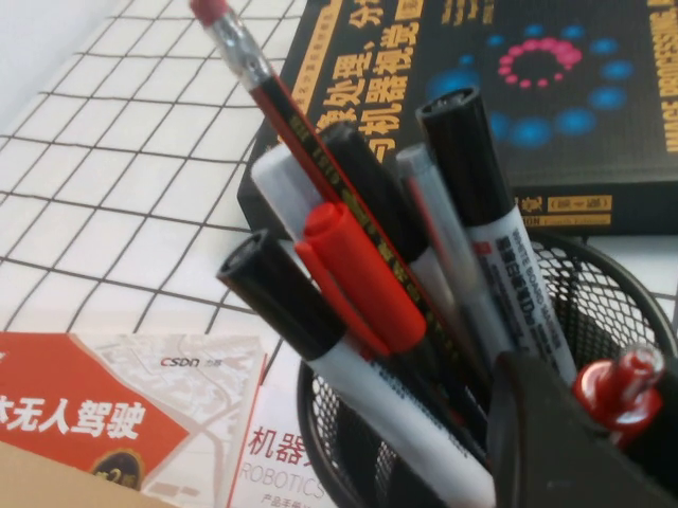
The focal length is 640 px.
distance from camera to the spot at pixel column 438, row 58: 33.1 centimetres
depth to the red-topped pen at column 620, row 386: 11.1 centimetres
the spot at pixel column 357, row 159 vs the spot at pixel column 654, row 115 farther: the spot at pixel column 654, row 115
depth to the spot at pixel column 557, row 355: 16.8 centimetres
